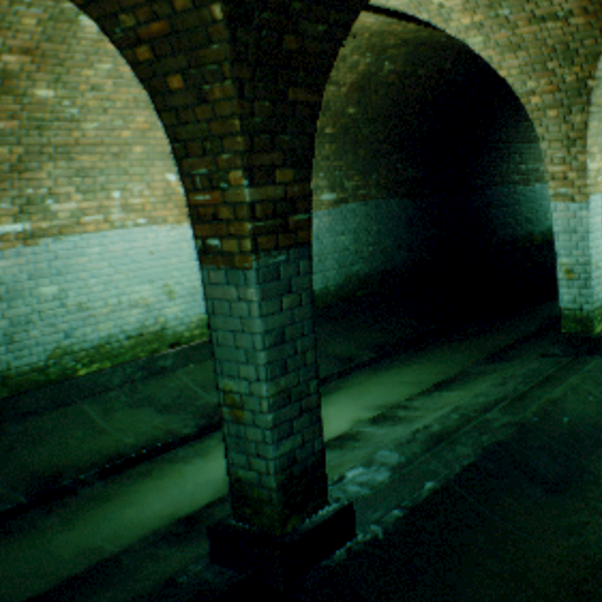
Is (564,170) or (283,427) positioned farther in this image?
(564,170)

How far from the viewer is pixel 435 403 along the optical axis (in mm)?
7704

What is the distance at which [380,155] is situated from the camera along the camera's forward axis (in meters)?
12.3

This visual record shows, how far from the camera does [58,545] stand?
20.5 feet

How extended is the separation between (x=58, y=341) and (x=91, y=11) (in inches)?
209

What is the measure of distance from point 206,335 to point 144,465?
269cm

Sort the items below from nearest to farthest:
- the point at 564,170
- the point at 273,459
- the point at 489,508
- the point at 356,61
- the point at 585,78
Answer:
the point at 273,459
the point at 489,508
the point at 585,78
the point at 564,170
the point at 356,61

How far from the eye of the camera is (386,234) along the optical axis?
12.8 m

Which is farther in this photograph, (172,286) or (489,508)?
(172,286)

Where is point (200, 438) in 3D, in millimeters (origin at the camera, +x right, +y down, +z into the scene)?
(-1032, 1492, 8247)

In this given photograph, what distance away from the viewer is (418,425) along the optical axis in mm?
6804

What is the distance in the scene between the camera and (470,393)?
25.0ft

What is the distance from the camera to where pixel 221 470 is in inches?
285

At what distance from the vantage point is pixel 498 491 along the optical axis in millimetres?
5116

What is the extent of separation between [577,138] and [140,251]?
5.59 meters

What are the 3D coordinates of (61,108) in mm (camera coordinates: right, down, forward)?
(-2550, -2165, 8083)

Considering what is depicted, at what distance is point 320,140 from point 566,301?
5110mm

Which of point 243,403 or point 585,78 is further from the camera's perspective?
point 585,78

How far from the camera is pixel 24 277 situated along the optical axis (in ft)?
27.3

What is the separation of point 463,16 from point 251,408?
16.7 ft

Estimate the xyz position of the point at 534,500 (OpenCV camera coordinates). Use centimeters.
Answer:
(178, 150, 508)

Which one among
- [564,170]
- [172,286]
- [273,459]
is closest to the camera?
[273,459]

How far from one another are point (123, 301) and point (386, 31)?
16.1 ft
